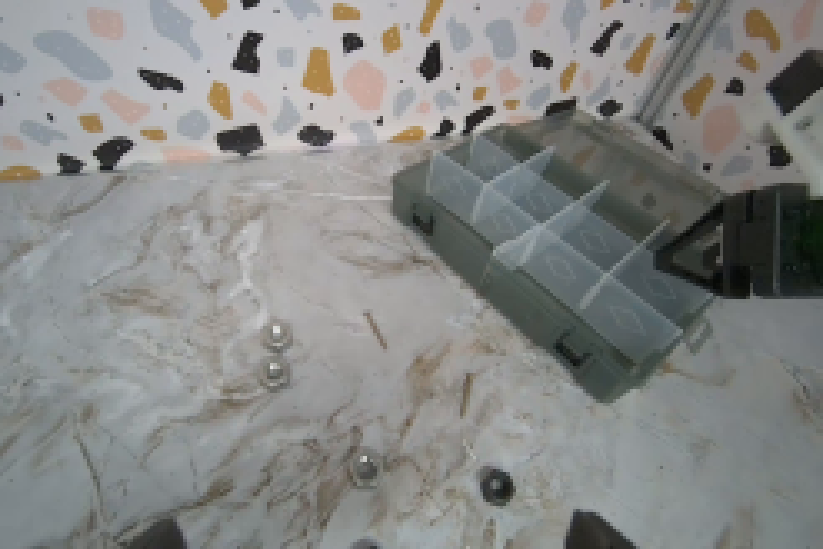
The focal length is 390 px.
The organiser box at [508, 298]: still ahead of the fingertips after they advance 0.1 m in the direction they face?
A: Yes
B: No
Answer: A
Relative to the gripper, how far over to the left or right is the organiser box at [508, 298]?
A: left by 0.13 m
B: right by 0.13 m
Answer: B
